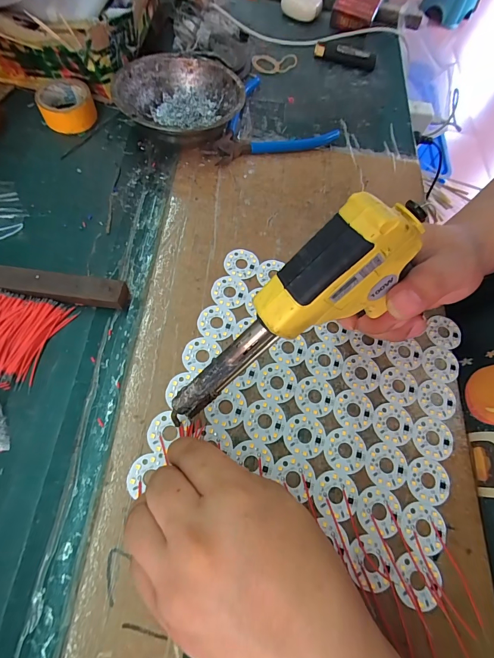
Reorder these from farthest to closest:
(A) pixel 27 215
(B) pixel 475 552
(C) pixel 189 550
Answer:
(A) pixel 27 215 > (B) pixel 475 552 > (C) pixel 189 550

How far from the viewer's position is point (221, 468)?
0.534 ft

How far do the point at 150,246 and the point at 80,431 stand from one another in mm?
166

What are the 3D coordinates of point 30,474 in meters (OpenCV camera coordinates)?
(-0.146, 0.098, 0.224)

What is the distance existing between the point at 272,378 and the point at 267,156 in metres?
0.241

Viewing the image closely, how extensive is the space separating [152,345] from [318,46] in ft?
1.475

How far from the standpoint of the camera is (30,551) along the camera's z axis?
0.207 m

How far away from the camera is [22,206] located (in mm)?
309

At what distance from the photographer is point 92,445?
0.234 meters

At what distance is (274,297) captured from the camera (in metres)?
0.174

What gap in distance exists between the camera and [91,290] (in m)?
0.263

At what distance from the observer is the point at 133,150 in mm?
350

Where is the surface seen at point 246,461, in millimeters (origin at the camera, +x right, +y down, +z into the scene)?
(0, 93, 233)

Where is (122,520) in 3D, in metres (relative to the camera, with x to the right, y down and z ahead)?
(-0.080, 0.123, 0.215)

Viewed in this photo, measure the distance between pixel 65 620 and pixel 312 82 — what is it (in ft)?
1.847

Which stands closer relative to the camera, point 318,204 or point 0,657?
point 0,657

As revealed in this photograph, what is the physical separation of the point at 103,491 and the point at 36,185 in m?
0.286

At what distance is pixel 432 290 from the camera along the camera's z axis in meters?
0.188

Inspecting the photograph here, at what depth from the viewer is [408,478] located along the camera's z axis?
0.237 meters

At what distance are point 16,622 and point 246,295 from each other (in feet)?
0.841

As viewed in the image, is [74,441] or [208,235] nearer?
[74,441]

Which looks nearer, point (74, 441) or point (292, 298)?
point (292, 298)

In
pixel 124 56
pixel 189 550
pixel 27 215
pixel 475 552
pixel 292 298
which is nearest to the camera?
pixel 189 550
